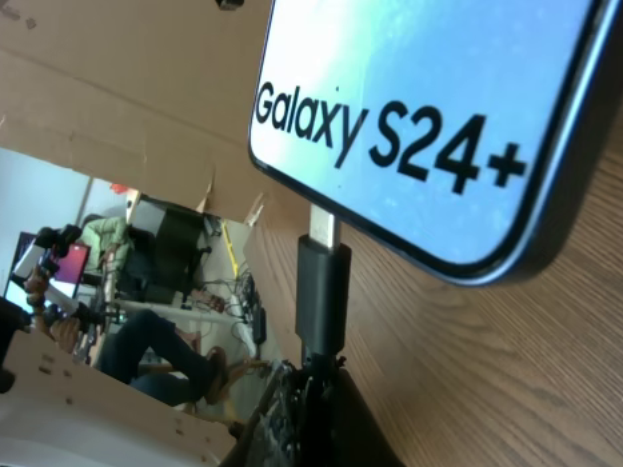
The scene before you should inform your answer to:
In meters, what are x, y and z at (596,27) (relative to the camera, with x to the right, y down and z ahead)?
(0.026, -0.019, 0.038)

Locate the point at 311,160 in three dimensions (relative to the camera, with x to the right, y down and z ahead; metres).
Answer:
(0.000, -0.013, 0.075)

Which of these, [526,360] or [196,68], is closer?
[526,360]

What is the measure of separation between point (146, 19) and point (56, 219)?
3227mm

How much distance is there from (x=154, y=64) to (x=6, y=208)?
3263 mm

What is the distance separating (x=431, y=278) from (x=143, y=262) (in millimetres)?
3102

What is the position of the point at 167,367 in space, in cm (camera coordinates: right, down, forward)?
(-65.6, 61.3, 200.0)

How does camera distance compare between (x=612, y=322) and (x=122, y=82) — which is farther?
(x=122, y=82)

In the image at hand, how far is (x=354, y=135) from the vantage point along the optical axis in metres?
0.07

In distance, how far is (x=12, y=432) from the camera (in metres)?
0.24

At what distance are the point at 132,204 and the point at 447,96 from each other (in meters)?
3.41

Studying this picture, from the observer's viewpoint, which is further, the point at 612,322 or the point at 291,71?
the point at 612,322

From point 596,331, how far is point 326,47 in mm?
305

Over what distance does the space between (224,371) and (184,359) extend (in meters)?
0.20

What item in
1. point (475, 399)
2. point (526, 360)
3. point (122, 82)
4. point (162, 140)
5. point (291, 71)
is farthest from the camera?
point (162, 140)

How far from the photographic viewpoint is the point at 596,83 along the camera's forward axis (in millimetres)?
39

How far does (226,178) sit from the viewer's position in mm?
822

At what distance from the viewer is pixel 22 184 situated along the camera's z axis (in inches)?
128.67

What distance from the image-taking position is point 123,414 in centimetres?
29.1

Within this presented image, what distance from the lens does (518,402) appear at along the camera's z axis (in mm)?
323

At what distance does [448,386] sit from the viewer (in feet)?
1.25

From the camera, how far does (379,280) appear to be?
1.644 ft

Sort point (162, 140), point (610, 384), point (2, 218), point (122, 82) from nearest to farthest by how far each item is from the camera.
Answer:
point (610, 384) → point (122, 82) → point (162, 140) → point (2, 218)
